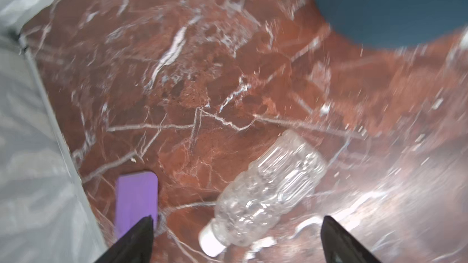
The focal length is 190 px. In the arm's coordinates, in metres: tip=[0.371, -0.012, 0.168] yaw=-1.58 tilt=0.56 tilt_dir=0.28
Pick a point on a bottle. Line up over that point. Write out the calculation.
Bottle: pixel (283, 175)
Spot straight below the gripper: (254, 178)
Gap right in the image: about 0.029 m
Gap up in the image: about 0.003 m
Image right, in the arm's axes = (cos(yaw), sin(yaw)) = (cos(-1.58), sin(-1.58)) = (-0.009, -1.000)
Image up, in the arm's axes = (-sin(yaw), cos(yaw)) = (1.000, -0.009)
Move = gap right * image right + gap up * image up = 0.029 * (-0.009, -1.000) + 0.003 * (1.000, -0.009) = (0.003, -0.029) m
New position = tip + move = (0.371, -0.012) + (0.003, -0.029) = (0.374, -0.041) m
Distance to move = sqrt(0.003^2 + (-0.029)^2) = 0.029 m
Already lined up (within 0.02 m)? 0.029 >= 0.02, so no
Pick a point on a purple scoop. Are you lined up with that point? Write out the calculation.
Purple scoop: pixel (136, 188)
Spot straight below the gripper: (254, 178)
Gap right in the image: about -0.171 m
Gap up in the image: about -0.030 m
Image right, in the arm's axes = (cos(yaw), sin(yaw)) = (cos(-1.58), sin(-1.58)) = (-0.009, -1.000)
Image up, in the arm's axes = (-sin(yaw), cos(yaw)) = (1.000, -0.009)
Move = gap right * image right + gap up * image up = -0.171 * (-0.009, -1.000) + (-0.030) * (1.000, -0.009) = (-0.028, 0.171) m
New position = tip + move = (0.371, -0.012) + (-0.028, 0.171) = (0.343, 0.159) m
Distance to move = sqrt((-0.028)^2 + 0.171^2) = 0.173 m
Lined up (within 0.02 m)? 0.173 >= 0.02, so no
